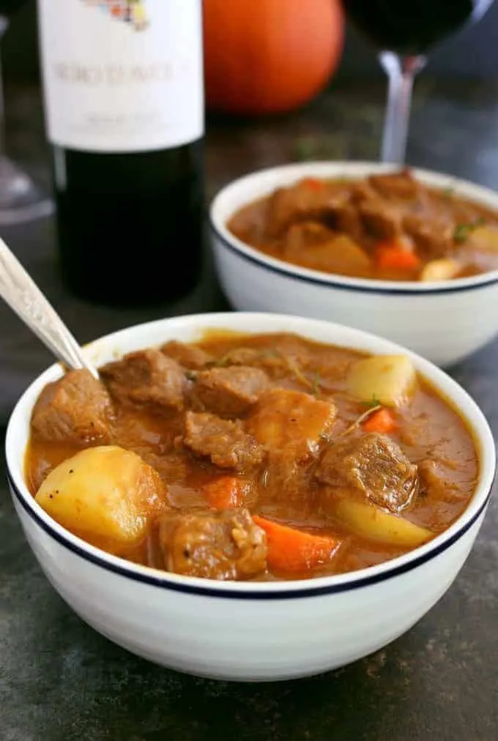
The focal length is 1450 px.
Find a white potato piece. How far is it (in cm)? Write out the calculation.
Location: (104, 497)
Opposite edges: (40, 488), (166, 504)
Apparent size = sqrt((166 - 40)**2 + (504 - 488)**2) = 127 px
Physical size ~ 3.9 cm
Depth = focal length * physical size / apparent size = 1450 * 3.9 / 127 = 44.5 cm
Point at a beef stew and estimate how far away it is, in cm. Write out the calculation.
Location: (252, 458)
Opposite edges: (29, 451), (478, 462)
Apparent size = sqrt((478 - 29)**2 + (462 - 451)**2) = 449 px
Physical size ~ 14.5 cm
Depth = focal length * physical size / apparent size = 1450 * 14.5 / 449 = 46.8 cm
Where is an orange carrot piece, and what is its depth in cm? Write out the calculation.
Location: (296, 547)
Opposite edges: (253, 518), (332, 557)
Apparent size = sqrt((332 - 253)**2 + (557 - 518)**2) = 88 px
Physical size ~ 2.6 cm
Depth = focal length * physical size / apparent size = 1450 * 2.6 / 88 = 42.8 cm
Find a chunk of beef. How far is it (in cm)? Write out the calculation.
Location: (212, 544)
Opposite edges: (159, 537), (266, 550)
Apparent size = sqrt((266 - 159)**2 + (550 - 537)**2) = 108 px
Physical size ~ 3.1 cm
Depth = focal length * physical size / apparent size = 1450 * 3.1 / 108 = 41.6 cm
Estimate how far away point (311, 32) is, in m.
0.960
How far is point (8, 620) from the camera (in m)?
0.468
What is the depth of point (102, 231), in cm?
64.7
